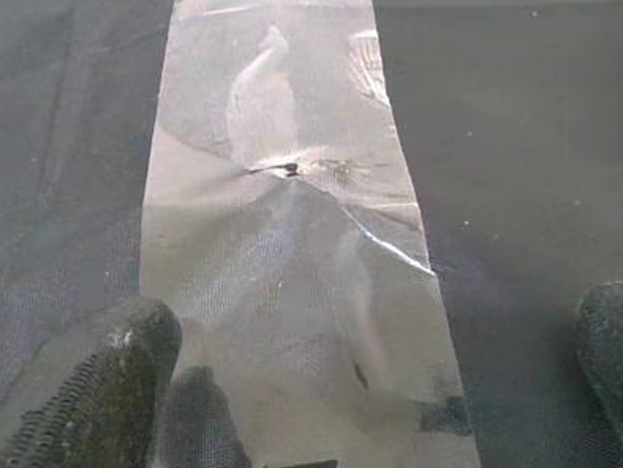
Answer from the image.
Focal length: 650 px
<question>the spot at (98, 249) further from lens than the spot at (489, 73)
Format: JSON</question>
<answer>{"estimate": false}</answer>
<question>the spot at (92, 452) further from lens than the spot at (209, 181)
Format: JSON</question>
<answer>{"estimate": false}</answer>
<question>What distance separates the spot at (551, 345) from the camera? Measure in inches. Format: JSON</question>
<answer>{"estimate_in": 4.4}</answer>
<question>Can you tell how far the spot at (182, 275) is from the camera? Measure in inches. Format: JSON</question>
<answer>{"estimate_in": 4.8}</answer>
